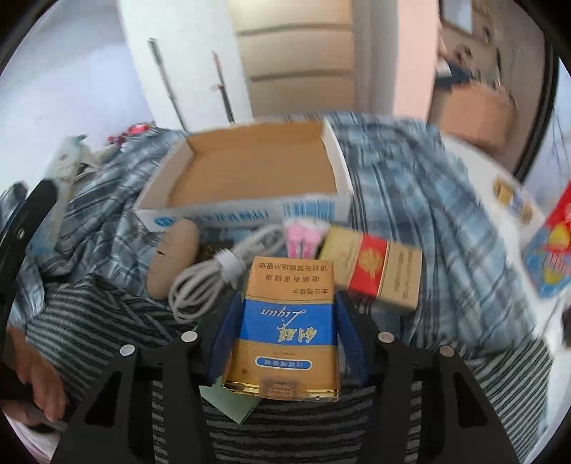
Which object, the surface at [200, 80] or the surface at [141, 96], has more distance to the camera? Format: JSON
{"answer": "surface at [141, 96]"}
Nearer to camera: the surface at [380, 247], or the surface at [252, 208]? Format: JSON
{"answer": "surface at [380, 247]"}
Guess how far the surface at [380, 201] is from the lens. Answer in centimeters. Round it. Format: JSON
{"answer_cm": 24}
